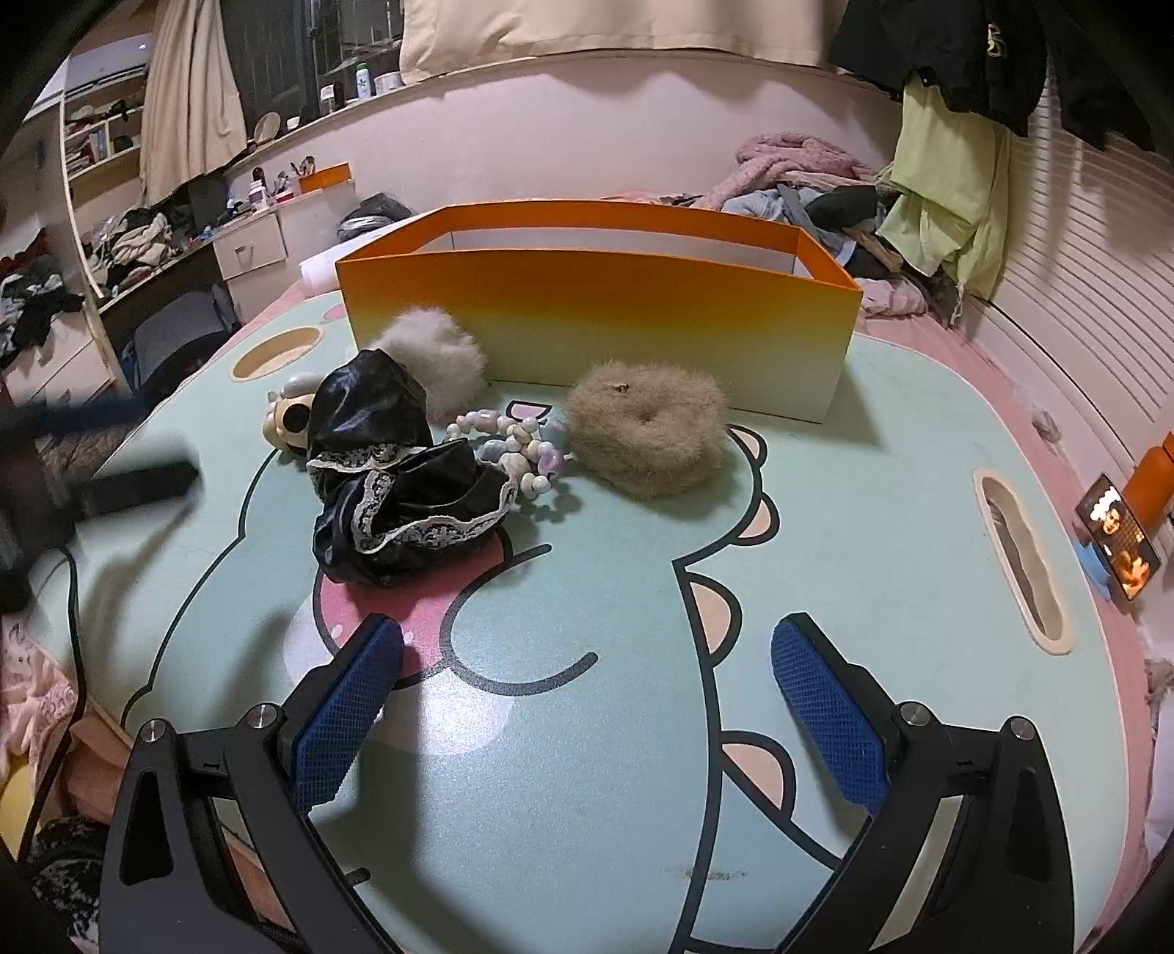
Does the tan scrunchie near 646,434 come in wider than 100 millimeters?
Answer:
no
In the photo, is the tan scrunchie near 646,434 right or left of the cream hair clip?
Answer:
right
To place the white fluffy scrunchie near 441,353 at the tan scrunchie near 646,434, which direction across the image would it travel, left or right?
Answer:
right
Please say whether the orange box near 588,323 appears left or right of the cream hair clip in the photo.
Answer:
right
